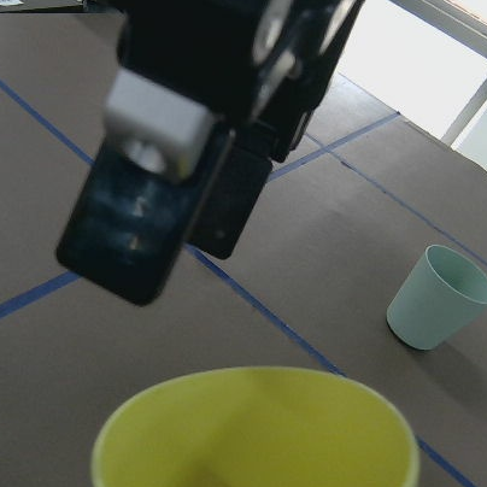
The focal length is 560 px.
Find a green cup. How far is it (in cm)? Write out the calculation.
Pixel: (446, 291)
Edge pixels: (399, 337), (473, 263)
Size in the image = √((473 − 399)² + (337 − 263)²) = 105 px
Physical size ≈ 10.2 cm
Distance from the camera = focal length × physical size ÷ size in the image = 560 × 10.2 ÷ 105 = 54.4 cm
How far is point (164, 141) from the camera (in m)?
0.089
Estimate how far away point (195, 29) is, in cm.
7.9
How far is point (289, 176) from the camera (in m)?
0.730
